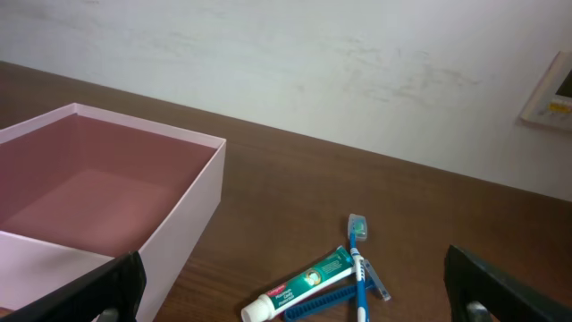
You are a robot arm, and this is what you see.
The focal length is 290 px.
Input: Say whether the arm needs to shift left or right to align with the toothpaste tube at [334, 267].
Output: right
